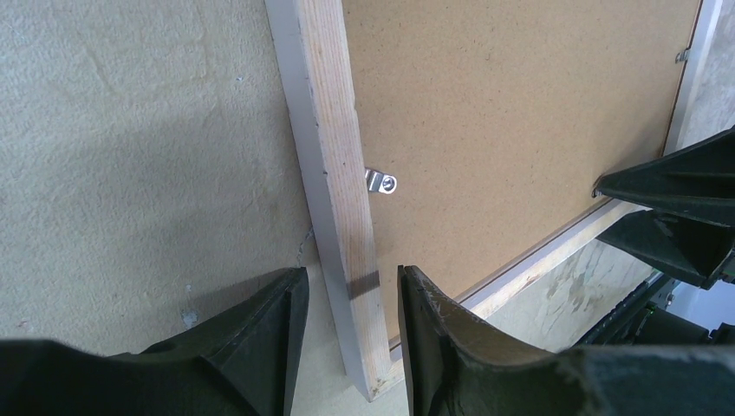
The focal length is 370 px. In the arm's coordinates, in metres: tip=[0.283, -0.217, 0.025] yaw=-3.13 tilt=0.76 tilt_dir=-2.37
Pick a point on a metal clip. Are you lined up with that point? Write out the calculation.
Metal clip: pixel (381, 182)
Where the gripper would land, going straight down: (353, 274)
Gap right in the picture ~ 0.018 m
Gap up in the picture ~ 0.034 m
Picture right, in the arm's axes = (cos(yaw), sin(yaw)) = (cos(-3.13), sin(-3.13)) = (-1.000, -0.012)
Picture up, in the arm's axes = (-sin(yaw), cos(yaw)) = (0.012, -1.000)
Move = gap right * picture right + gap up * picture up = 0.018 * (-1.000, -0.012) + 0.034 * (0.012, -1.000) = (-0.018, -0.034) m
New position = tip + move = (0.283, -0.217) + (-0.018, -0.034) = (0.265, -0.251) m
Length of the move = sqrt((-0.018)**2 + (-0.034)**2) = 0.038 m
Lined up (within 0.02 m)? 0.038 >= 0.02, so no
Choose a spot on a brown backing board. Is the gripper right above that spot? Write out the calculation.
Brown backing board: pixel (517, 91)
Where the gripper would land, going straight down: (353, 274)
Gap right in the picture ~ 0.097 m
Gap up in the picture ~ 0.068 m
Picture right, in the arm's axes = (cos(yaw), sin(yaw)) = (cos(-3.13), sin(-3.13)) = (-1.000, -0.012)
Picture up, in the arm's axes = (-sin(yaw), cos(yaw)) = (0.012, -1.000)
Move = gap right * picture right + gap up * picture up = 0.097 * (-1.000, -0.012) + 0.068 * (0.012, -1.000) = (-0.096, -0.069) m
New position = tip + move = (0.283, -0.217) + (-0.096, -0.069) = (0.187, -0.286) m
Length of the move = sqrt((-0.096)**2 + (-0.069)**2) = 0.118 m
Lined up (within 0.02 m)? 0.118 >= 0.02, so no
